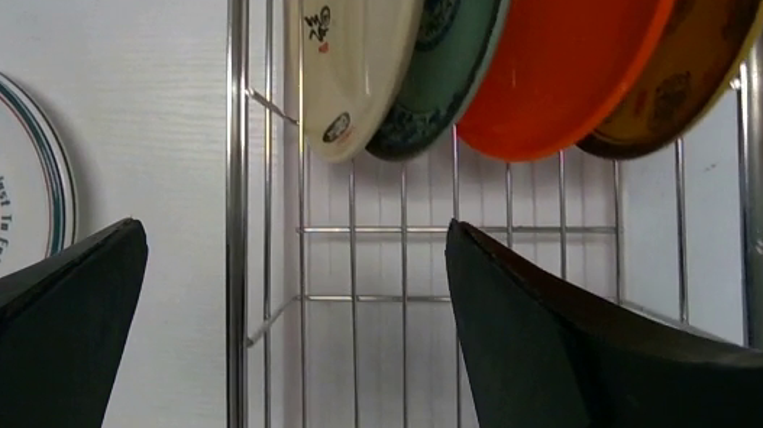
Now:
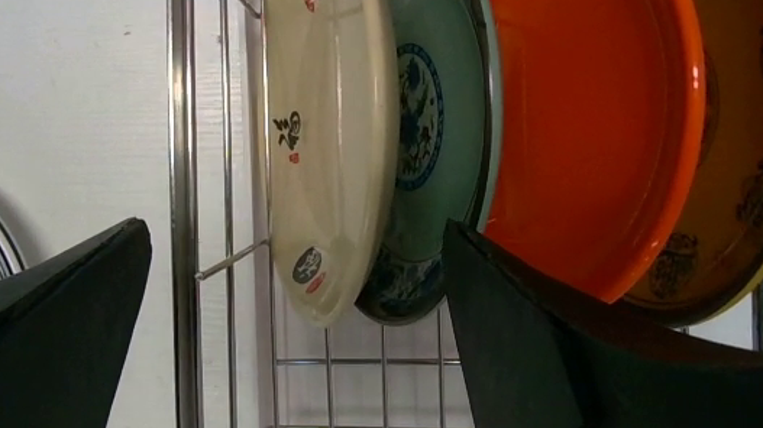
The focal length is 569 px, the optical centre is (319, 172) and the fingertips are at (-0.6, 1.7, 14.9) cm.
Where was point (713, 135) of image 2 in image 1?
out of view
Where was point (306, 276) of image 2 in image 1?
[335, 136]
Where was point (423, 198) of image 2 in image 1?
[437, 58]
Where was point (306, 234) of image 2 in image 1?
[334, 108]
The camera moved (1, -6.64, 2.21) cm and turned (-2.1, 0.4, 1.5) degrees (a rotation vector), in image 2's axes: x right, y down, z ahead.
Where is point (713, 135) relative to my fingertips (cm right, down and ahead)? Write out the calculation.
Same point in image 1: out of view, so can't triangulate
Depth by eye ≈ 17.1 cm
Right of the camera ≈ 12.0 cm
Down from the camera ≈ -1.1 cm
From the fingertips = (right, down, depth) - fingertips = (12.0, -1.1, 17.1) - (-0.6, 1.7, 14.9) = (12.6, -2.8, 2.2) cm
Would the fingertips close on that exact spot? no
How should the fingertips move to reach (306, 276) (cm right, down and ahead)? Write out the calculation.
Same point in image 1: (335, 136)
Lens distortion: small
Corrected for the turn = (335, 136) rotated by (2.1, -0.4, -1.5) degrees = (330, 115)
Shift in y = 115 - 276 = -161 px
Pixels from centre = 115 - 172 = -57 px
Depth = (focal length · move down - pixels from centre · move ahead) / shift = (569 · (-6.64) - (-57) · 2.21) / (-161) = (-3778.16 - (-125.97)) / (-161) = -3652.19 / (-161) = 22.7 cm
Right of the camera = (x - centre x) · depth / focal length = (306 - 319) · 22.7 / 569 = -0.5 cm
Down from the camera = (y - centre y) · depth / focal length = (276 - 172) · 22.7 / 569 = 4.1 cm
From the fingertips = (right, down, depth) - fingertips = (-0.5, 4.1, 22.7) - (-0.6, 1.7, 14.9) = (0.1, 2.4, 7.8) cm
Would the fingertips close on that exact spot? no
